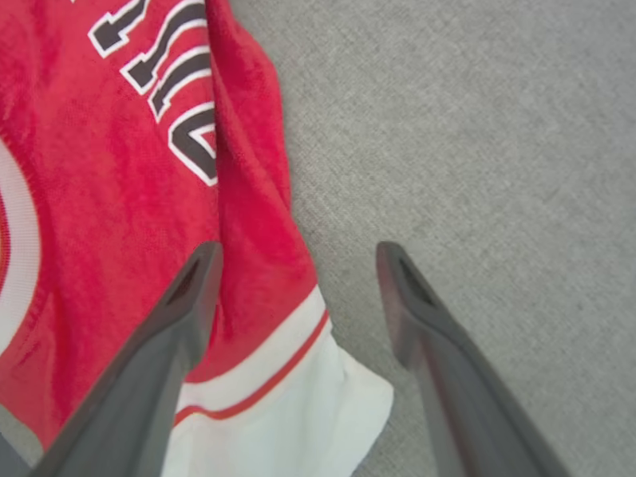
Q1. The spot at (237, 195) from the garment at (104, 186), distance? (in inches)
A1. 2

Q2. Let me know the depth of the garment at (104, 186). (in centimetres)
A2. 15

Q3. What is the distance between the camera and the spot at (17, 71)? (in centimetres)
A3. 14

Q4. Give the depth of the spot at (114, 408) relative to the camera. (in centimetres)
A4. 6

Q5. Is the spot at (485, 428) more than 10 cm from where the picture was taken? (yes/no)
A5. No.

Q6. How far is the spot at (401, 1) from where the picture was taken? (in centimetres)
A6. 18

